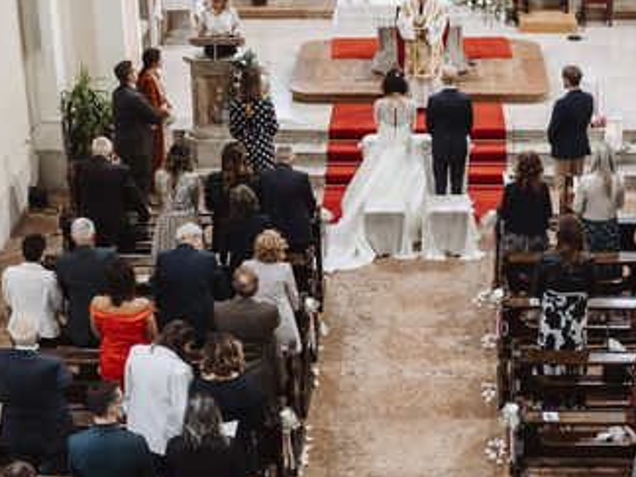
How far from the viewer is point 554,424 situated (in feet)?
28.1

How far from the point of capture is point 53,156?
583 inches

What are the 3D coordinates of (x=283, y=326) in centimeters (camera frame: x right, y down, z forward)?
(-22, 57, 941)

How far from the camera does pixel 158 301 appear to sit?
9.27 m

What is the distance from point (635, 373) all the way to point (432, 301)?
4.09 meters

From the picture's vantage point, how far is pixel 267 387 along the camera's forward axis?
866cm

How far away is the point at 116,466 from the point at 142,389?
744mm

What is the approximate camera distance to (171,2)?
1983 centimetres

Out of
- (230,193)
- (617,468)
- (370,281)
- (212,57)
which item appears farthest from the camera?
(212,57)

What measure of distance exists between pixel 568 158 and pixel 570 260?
3.89m

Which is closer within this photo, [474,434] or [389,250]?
[474,434]

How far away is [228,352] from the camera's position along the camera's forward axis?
24.4ft

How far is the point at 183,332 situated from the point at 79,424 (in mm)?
1690

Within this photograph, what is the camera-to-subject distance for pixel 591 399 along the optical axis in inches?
401

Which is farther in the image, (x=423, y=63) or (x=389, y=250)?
(x=423, y=63)

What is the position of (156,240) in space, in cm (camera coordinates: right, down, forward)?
(-115, 1, 1047)

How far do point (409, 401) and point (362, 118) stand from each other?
19.0ft

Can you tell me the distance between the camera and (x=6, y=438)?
7.99m

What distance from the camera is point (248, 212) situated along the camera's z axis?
994 centimetres

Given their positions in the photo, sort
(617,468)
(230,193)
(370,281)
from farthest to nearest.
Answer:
(370,281) → (230,193) → (617,468)

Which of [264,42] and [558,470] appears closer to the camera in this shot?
[558,470]

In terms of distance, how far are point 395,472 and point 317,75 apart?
8.24 m

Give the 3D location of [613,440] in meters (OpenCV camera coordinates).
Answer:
(1.73, 1.18, 8.48)
